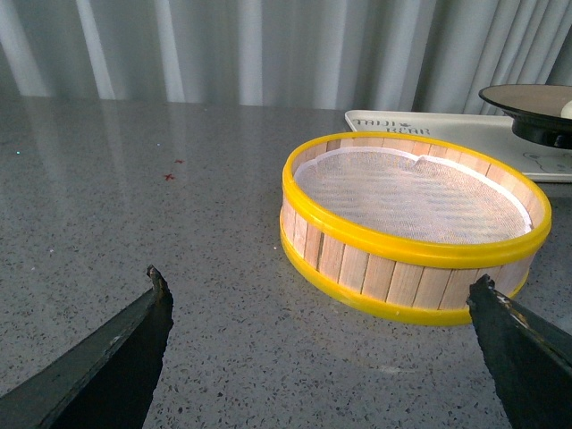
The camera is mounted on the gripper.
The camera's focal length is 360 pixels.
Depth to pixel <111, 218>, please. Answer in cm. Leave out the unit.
35.2
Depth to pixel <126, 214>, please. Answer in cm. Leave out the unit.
36.0
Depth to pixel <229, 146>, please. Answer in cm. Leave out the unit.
53.7
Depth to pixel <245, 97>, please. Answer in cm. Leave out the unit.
72.4
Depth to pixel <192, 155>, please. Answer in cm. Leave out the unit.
49.9
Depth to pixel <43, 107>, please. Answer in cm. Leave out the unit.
67.4
